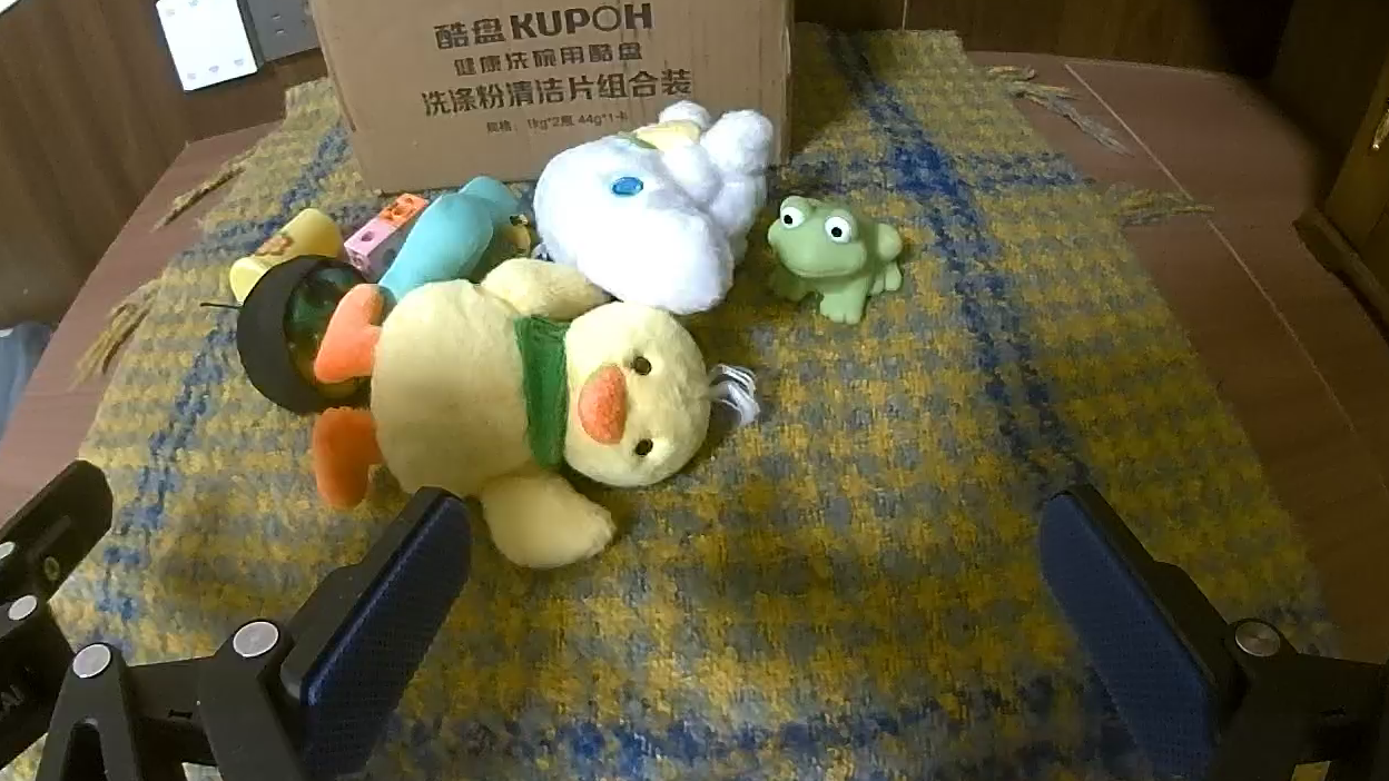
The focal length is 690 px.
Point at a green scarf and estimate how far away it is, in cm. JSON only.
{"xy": [534, 388], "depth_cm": 18.9}
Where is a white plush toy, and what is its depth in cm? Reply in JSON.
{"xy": [657, 216], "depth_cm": 21.4}
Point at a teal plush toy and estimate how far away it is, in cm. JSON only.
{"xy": [445, 244], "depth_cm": 22.0}
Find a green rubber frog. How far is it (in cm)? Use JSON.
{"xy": [835, 255], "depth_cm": 25.0}
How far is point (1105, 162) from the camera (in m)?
0.377
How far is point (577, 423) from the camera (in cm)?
19.2
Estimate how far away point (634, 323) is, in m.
0.204
